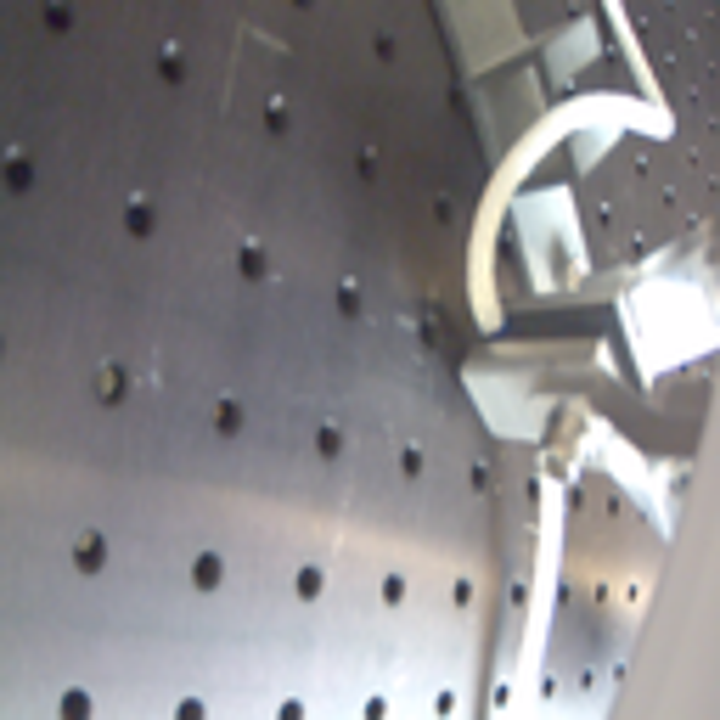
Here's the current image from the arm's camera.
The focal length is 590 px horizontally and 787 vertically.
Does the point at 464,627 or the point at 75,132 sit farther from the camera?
The point at 464,627

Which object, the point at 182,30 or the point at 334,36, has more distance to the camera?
The point at 334,36

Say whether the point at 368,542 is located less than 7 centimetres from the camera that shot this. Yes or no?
No

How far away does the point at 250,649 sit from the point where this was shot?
12.1 centimetres

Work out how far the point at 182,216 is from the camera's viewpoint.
11.2 centimetres

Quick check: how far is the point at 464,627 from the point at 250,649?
6.5 centimetres

